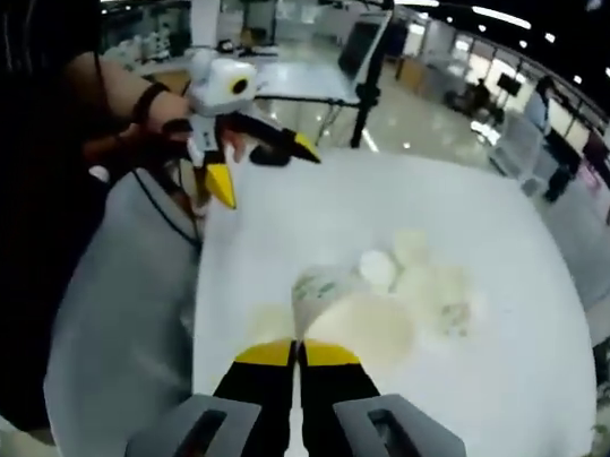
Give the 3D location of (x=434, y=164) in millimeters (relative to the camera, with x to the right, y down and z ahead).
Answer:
(412, -204, 668)

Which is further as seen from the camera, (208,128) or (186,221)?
(186,221)

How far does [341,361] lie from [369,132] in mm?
2813

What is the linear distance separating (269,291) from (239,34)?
6.354m

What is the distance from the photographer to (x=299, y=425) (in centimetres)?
22.2

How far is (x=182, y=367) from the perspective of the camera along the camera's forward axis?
0.279 meters

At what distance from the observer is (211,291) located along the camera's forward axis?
0.326 meters

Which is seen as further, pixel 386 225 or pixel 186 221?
pixel 386 225

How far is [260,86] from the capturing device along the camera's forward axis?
51.5cm

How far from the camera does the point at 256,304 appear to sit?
0.325 meters

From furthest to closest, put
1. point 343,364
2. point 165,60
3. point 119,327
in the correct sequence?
point 165,60, point 119,327, point 343,364

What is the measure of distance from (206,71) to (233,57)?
170.8 cm

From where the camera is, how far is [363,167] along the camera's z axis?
0.581 m

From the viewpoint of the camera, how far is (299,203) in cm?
46.7

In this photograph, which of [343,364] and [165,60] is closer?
[343,364]

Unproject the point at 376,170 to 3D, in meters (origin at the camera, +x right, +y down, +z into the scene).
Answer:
(0.182, -0.149, 0.583)

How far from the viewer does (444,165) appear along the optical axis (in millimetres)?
682

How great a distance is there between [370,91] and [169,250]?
65.6 centimetres

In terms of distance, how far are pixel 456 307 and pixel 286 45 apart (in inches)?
244.67

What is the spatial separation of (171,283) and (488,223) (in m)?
0.753

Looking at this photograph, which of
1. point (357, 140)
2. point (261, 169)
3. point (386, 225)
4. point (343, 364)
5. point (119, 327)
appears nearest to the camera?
point (343, 364)

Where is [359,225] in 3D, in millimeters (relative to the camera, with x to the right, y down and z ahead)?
(104, -6, 450)

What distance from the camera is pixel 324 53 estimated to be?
434.9 centimetres
